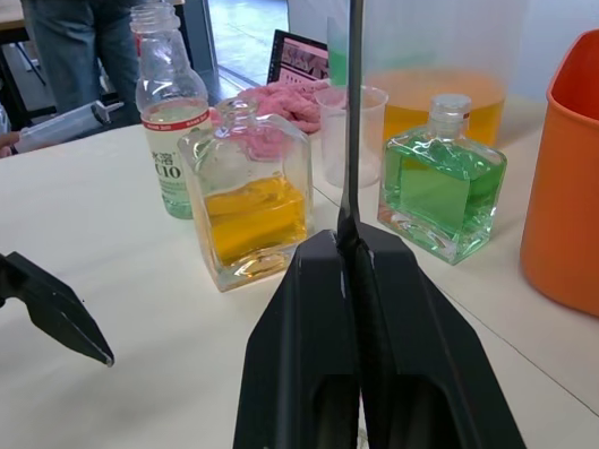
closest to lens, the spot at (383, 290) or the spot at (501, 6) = spot at (383, 290)
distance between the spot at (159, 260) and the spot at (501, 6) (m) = 0.418
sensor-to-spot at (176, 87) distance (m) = 0.395
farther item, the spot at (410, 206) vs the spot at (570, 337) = spot at (410, 206)
